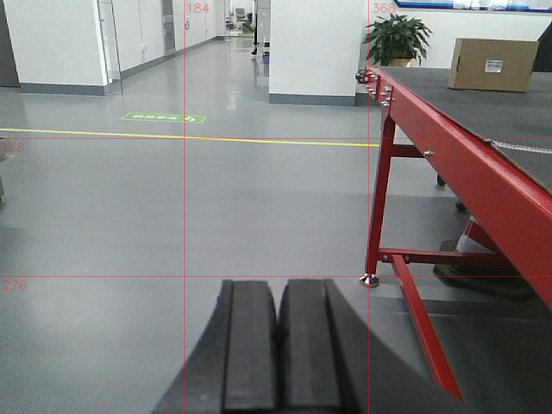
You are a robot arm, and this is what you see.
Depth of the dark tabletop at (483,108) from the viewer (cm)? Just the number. 107
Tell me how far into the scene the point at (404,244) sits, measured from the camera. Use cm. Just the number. 192
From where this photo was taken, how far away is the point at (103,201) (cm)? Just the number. 221
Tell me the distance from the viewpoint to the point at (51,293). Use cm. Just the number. 153
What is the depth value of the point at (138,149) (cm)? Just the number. 297
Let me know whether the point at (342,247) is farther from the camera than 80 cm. yes
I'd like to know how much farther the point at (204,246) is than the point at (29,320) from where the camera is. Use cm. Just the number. 44
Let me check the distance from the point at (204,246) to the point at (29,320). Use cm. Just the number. 69
